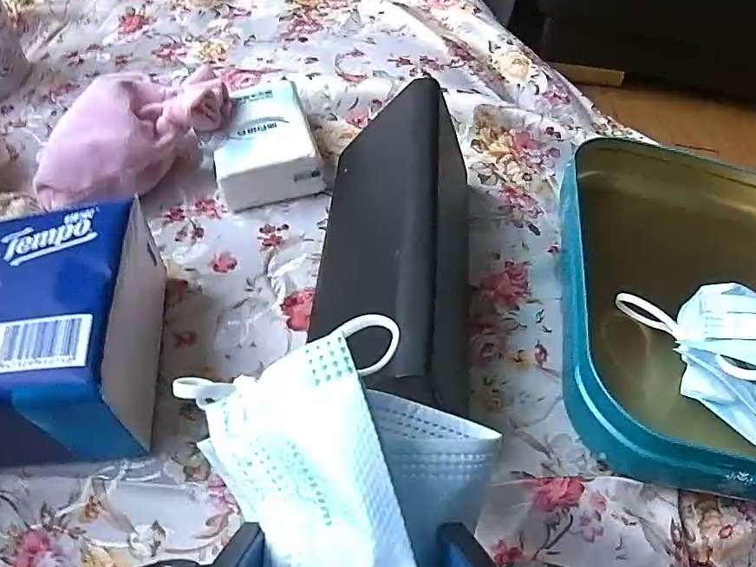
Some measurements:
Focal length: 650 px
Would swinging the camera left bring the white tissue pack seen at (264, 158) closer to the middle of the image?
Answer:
yes
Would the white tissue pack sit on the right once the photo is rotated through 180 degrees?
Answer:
yes
